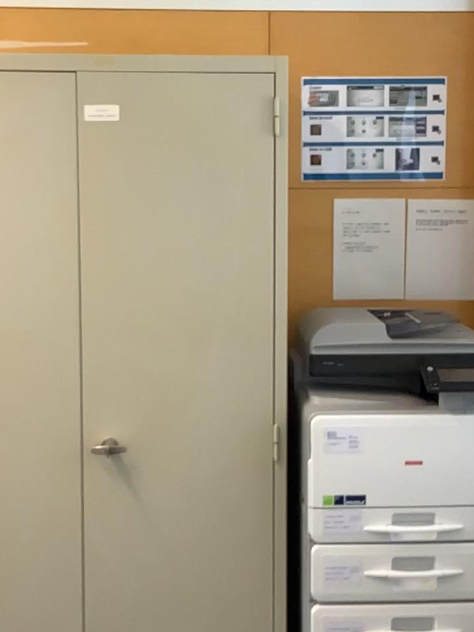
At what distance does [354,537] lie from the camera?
2563mm

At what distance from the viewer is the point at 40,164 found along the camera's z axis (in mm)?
2515

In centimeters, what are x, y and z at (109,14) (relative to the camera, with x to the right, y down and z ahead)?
(-36, -85, 298)

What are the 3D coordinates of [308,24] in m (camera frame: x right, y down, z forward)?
(0.21, -0.83, 3.01)

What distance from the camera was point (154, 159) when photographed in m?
2.53

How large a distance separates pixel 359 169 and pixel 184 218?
0.72 meters

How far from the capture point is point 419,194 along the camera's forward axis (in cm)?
309

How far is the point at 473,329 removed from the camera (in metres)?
3.09

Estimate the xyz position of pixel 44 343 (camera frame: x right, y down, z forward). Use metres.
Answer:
(-0.46, 0.07, 2.58)

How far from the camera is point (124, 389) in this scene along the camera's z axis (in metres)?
2.61

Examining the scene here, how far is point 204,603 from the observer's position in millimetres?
2693

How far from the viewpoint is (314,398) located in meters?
2.57

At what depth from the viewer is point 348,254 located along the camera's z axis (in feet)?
10.2
